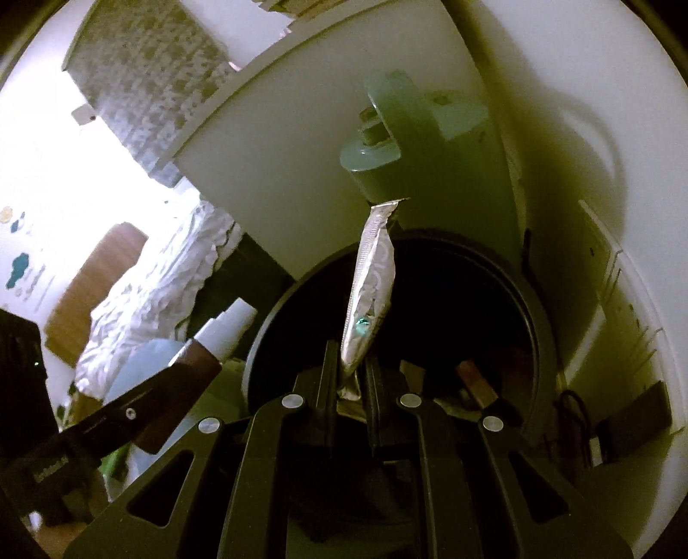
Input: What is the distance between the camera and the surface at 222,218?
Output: Approximately 92.8 cm.
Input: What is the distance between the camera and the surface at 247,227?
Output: Approximately 57.0 cm.
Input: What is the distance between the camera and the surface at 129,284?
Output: Approximately 177.1 cm.
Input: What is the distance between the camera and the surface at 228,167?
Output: Approximately 44.5 cm.
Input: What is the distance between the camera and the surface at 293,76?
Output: Approximately 31.0 cm.
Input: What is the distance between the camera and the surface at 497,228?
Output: Approximately 26.2 cm.
